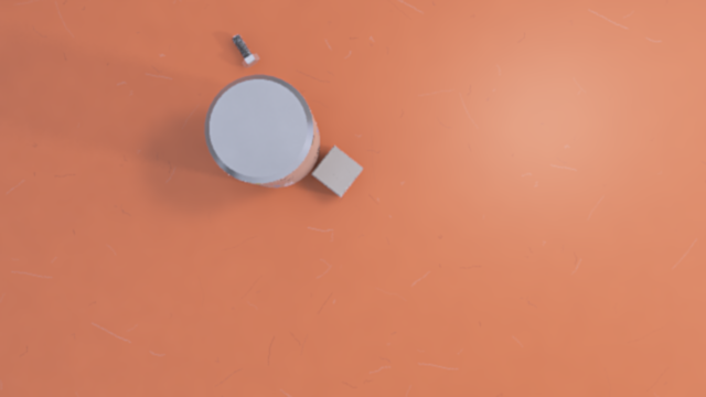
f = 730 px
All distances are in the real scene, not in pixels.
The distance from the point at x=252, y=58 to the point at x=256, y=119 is 12 cm.
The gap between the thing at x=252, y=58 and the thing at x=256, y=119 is 3 cm.
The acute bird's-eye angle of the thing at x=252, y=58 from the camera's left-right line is 57 degrees.
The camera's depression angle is 89 degrees.
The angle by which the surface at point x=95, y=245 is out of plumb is 90 degrees.
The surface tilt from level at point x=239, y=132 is 0 degrees.
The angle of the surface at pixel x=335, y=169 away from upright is 90 degrees.
